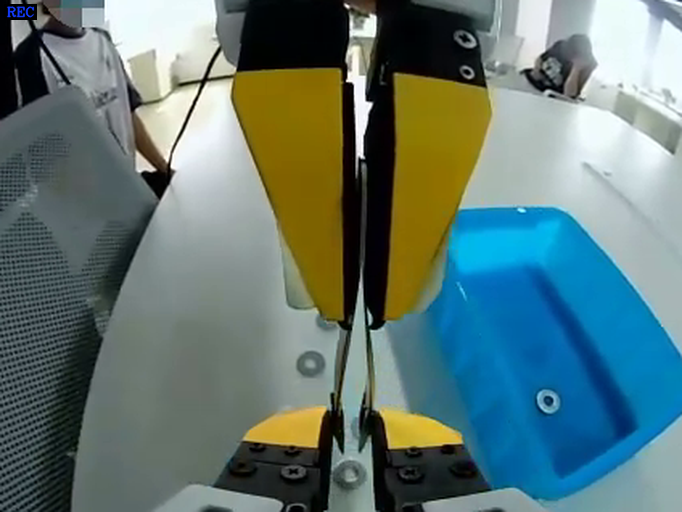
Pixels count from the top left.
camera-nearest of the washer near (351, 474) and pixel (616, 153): The washer near (351, 474).
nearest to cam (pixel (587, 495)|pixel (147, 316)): Pixel (587, 495).
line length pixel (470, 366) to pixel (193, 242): 9 in.
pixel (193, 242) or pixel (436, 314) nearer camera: Pixel (436, 314).
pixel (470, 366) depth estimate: 6 in.
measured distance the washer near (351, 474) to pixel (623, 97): 126 in.
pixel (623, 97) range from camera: 72 in.
